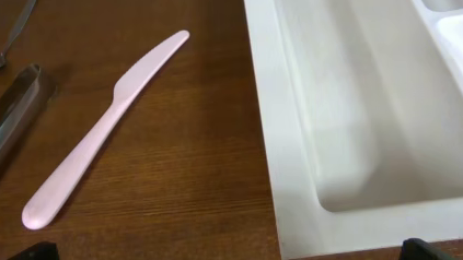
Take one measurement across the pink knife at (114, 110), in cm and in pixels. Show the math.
Physical span ≈ 16.4 cm
Edges: (27, 227), (168, 38)
Span in pixels = √((168 − 27)² + (227 − 38)²) = 236 px
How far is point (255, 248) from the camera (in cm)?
18.8
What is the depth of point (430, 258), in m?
0.081
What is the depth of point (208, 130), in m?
0.231
